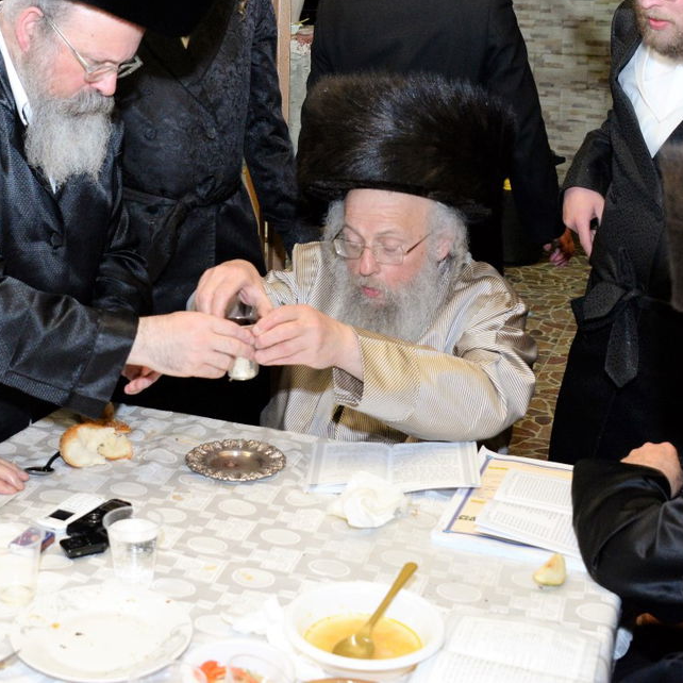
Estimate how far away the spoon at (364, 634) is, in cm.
118.9
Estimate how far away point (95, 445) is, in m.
1.650
